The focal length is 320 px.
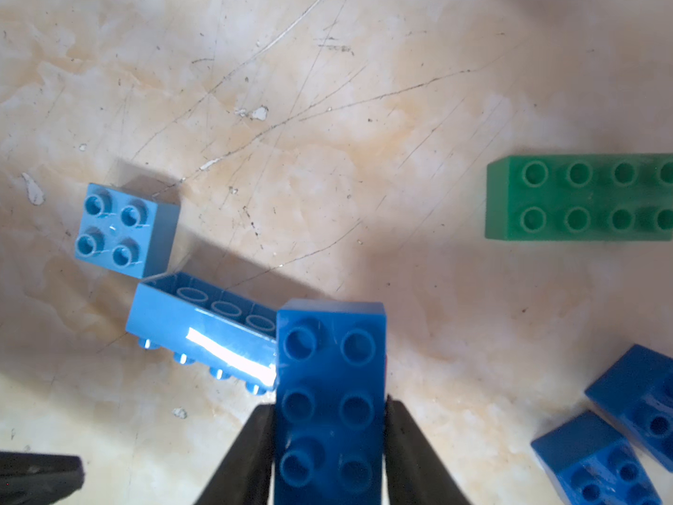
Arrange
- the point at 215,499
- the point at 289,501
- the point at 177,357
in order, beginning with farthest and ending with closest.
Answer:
1. the point at 177,357
2. the point at 289,501
3. the point at 215,499

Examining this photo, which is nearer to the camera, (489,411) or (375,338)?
(375,338)

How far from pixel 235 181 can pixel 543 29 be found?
0.501ft

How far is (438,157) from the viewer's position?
14.7 centimetres

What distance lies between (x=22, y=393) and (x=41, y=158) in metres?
0.11

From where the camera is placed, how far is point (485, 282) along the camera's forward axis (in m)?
0.15

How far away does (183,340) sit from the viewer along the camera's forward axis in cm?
12.1

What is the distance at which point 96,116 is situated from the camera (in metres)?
0.15

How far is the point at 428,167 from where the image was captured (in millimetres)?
147

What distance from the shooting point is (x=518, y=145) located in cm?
14.6

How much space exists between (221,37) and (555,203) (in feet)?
0.53

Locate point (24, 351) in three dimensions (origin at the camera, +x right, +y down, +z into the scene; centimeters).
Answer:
(-16.0, 4.7, 15.5)

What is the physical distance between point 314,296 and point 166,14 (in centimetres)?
14.2

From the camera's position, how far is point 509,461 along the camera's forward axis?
15.5cm

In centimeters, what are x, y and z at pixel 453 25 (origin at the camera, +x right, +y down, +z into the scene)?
(5.2, -9.5, 14.4)

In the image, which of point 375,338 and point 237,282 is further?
point 237,282

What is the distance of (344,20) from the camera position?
0.472ft

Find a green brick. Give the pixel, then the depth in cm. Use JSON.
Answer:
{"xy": [582, 199], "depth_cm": 13.0}
